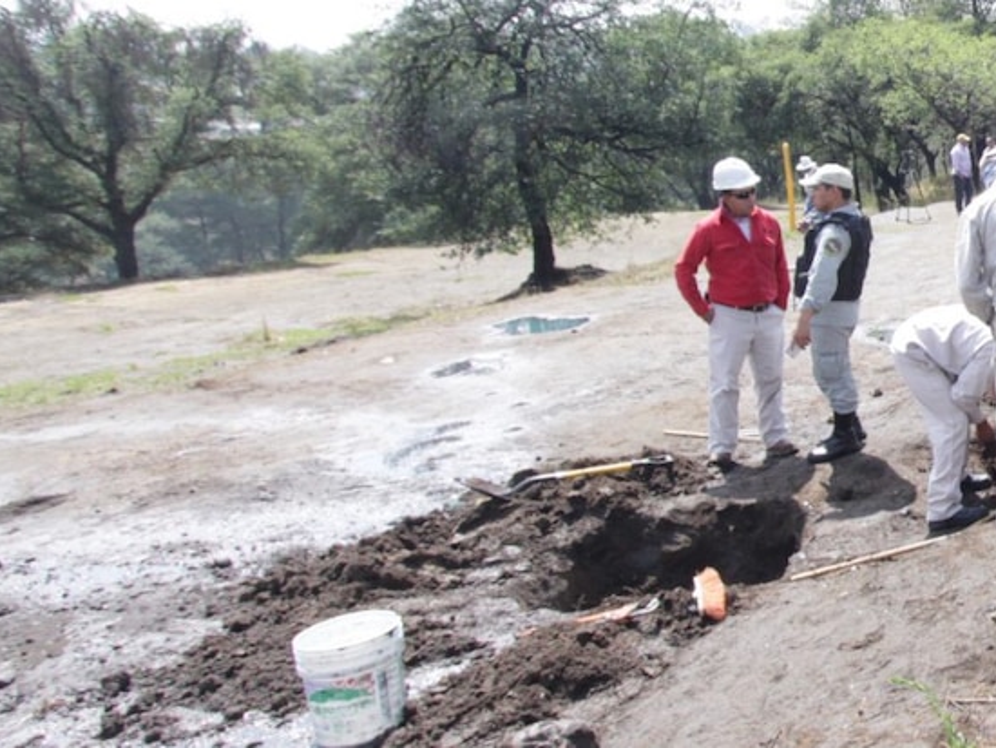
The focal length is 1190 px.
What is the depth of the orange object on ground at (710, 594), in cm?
561.7
